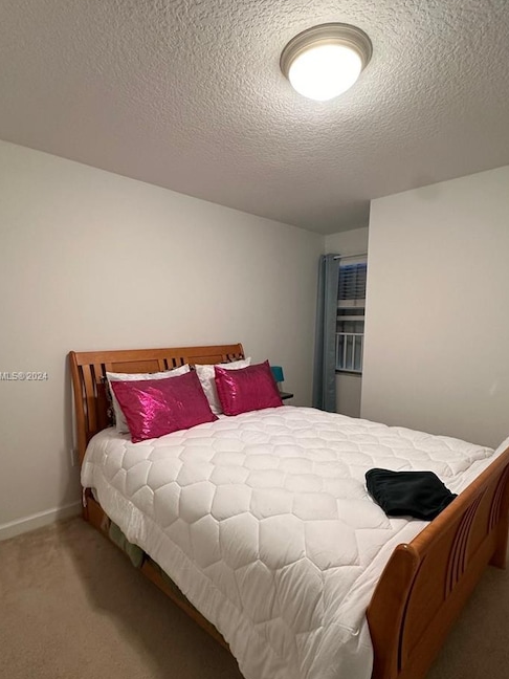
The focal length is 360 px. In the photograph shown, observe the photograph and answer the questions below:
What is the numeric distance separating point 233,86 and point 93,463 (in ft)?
7.29

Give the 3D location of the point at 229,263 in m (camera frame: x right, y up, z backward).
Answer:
(-0.24, 0.70, -3.56)

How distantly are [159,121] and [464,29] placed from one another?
145 cm

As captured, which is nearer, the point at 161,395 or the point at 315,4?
the point at 315,4

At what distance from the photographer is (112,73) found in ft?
5.74

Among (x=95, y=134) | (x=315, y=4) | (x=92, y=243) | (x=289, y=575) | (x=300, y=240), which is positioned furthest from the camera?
(x=300, y=240)

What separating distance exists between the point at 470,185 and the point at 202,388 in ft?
8.17

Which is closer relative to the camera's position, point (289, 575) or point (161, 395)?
point (289, 575)

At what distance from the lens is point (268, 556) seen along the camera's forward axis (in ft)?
3.81

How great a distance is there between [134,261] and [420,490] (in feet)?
8.13

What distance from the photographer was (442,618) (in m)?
1.35

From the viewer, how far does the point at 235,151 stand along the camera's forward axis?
249cm

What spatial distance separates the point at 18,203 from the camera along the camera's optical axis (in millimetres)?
2325

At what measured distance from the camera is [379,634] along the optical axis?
0.91 m

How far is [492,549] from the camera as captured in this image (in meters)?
1.94

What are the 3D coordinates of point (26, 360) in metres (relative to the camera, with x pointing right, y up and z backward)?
(-1.50, -0.15, -2.34)

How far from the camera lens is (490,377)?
271 cm

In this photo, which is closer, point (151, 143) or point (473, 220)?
point (151, 143)

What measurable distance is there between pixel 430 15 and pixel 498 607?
2.63 meters

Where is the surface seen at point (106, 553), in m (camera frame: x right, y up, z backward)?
(-0.92, -1.33, -2.08)

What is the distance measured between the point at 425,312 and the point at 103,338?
8.46ft

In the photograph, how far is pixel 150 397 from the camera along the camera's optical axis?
7.61ft

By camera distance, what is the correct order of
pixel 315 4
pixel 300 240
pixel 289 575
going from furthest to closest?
pixel 300 240 > pixel 315 4 > pixel 289 575
